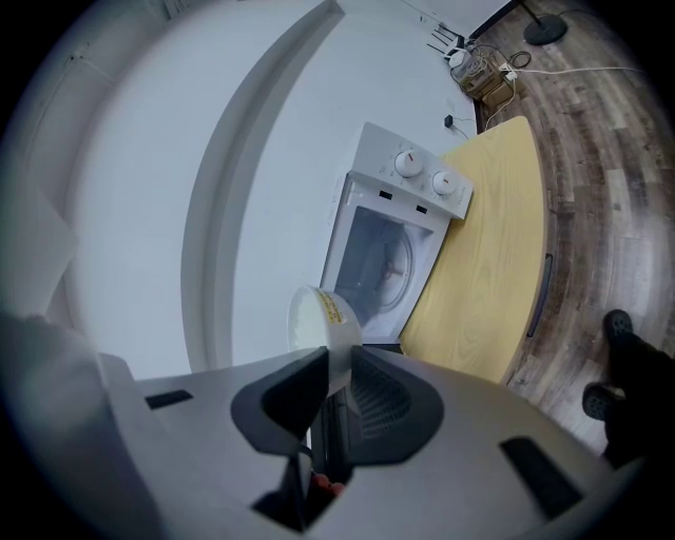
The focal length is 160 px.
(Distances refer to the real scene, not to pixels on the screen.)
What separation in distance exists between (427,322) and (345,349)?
0.32m

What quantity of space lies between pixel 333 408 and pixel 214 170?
905mm

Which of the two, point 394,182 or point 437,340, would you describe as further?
point 437,340

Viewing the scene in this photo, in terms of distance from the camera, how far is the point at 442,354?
275 millimetres

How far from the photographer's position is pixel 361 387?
0.299ft

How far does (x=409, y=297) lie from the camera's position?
1.224ft

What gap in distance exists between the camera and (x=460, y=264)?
28.3cm

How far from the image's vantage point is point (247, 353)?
2.431 ft

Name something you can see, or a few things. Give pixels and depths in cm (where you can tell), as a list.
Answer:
- white bowl (314, 315)
- open microwave (392, 249): 46.0 cm

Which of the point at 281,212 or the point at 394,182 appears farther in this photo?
the point at 281,212

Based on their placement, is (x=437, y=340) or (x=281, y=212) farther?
(x=281, y=212)

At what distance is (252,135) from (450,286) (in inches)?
38.82

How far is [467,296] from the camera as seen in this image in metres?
0.25

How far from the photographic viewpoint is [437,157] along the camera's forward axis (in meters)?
0.21

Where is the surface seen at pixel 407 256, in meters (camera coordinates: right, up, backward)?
(0.175, 0.032, -0.389)

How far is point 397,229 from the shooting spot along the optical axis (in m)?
0.45

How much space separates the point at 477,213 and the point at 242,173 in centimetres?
87.2

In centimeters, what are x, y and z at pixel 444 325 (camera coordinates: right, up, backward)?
(22.2, -11.8, -29.1)
